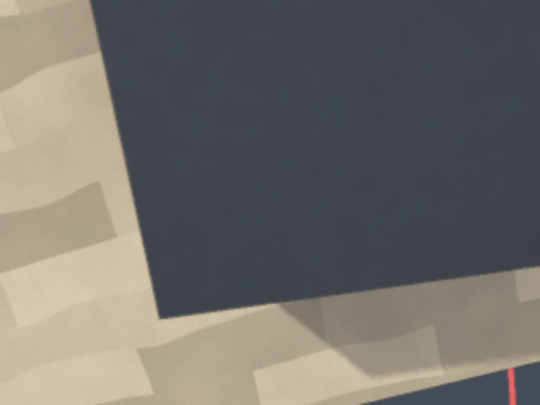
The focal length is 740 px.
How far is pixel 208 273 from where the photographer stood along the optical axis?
156 millimetres

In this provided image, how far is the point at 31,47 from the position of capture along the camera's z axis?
0.618 ft

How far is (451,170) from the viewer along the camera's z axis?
0.149m

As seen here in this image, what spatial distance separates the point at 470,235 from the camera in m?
0.154

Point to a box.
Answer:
(364,24)

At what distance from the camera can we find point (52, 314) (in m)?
0.216

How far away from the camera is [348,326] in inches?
8.58
